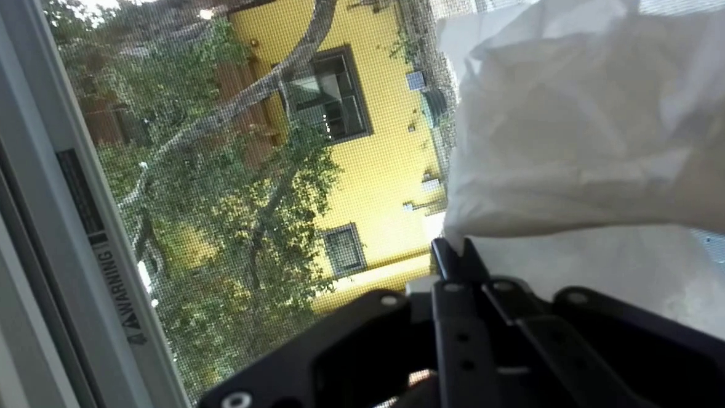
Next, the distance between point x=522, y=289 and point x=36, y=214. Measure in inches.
My estimate is 8.4 inches.

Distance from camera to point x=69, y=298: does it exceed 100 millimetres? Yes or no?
Yes

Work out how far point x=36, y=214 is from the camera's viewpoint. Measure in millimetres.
Roughly 211 millimetres from the viewpoint.

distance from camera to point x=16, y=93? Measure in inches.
Maybe 8.4 inches.

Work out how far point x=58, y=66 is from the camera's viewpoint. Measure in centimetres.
Approximately 22.8 centimetres.

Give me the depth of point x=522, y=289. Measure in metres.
Approximately 0.122 metres.

